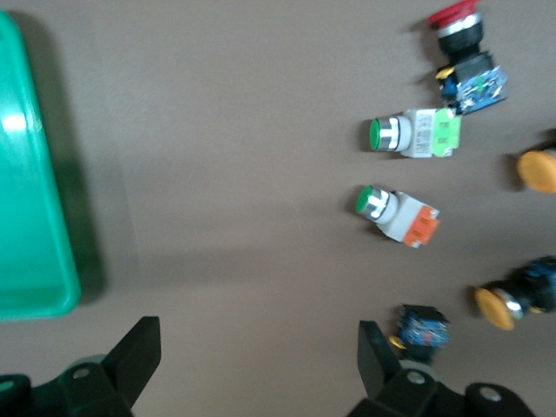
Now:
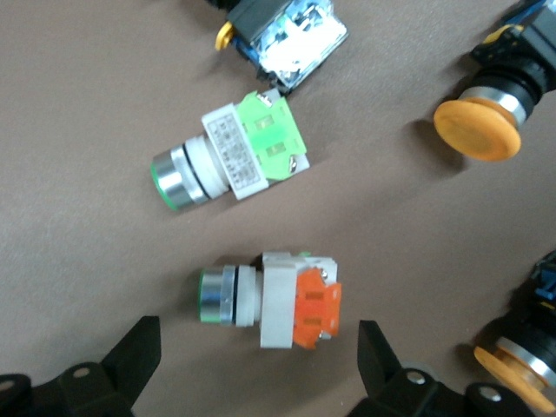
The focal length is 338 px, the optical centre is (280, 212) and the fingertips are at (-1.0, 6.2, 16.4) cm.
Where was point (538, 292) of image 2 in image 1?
[529, 272]
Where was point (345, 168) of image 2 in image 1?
[461, 163]
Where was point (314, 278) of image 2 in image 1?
[427, 212]
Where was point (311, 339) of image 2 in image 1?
[411, 242]
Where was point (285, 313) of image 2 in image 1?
[406, 223]
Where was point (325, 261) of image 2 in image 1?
[432, 207]
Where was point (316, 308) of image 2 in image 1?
[422, 227]
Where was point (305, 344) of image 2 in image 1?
[407, 243]
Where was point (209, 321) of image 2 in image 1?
[362, 213]
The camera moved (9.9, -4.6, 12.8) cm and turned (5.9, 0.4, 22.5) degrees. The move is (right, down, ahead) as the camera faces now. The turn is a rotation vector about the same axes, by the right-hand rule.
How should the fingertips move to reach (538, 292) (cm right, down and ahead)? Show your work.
Match in image 1: (529, 272)
Lens distortion: small
Without the rotation = (529, 272) rotated by (-5.9, -0.4, -22.5) degrees = (538, 206)
Disparity in y = 206 - 292 = -86 px
Pixels from centre = 206 - 212 = -6 px
Depth = (focal length * move down - pixels from centre * move ahead) / disparity = (338 * (-4.6) - (-6) * 12.8) / (-86) = (-1554.8 - (-76.8)) / (-86) = -1478 / (-86) = 17.2 cm
Right of the camera: about 13.3 cm
Down from the camera: about 4.1 cm
From the fingertips = (right, down, depth) - fingertips = (13.3, 4.1, 17.2) - (-1.0, 6.2, 16.4) = (14.3, -2.1, 0.8) cm
Between the fingers? no
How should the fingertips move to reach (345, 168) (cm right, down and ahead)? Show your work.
Match in image 1: (461, 163)
Lens distortion: small
Without the rotation = (461, 163) rotated by (-5.9, -0.4, -22.5) degrees = (429, 134)
Disparity in x = 429 - 345 = 84 px
Pixels from centre = 429 - 280 = 149 px
Depth = (focal length * move right - pixels from centre * move ahead) / disparity = (338 * 9.9 - 149 * 12.8) / 84 = (3346.2 - 1907.2) / 84 = 1439 / 84 = 17.1 cm
Right of the camera = (x - centre x) * depth / focal length = (345 - 280) * 17.1 / 338 = 3.3 cm
Down from the camera = (y - centre y) * depth / focal length = (168 - 212) * 17.1 / 338 = -2.2 cm
From the fingertips = (right, down, depth) - fingertips = (3.3, -2.2, 17.1) - (-1.0, 6.2, 16.4) = (4.3, -8.4, 0.7) cm
Between the fingers? no
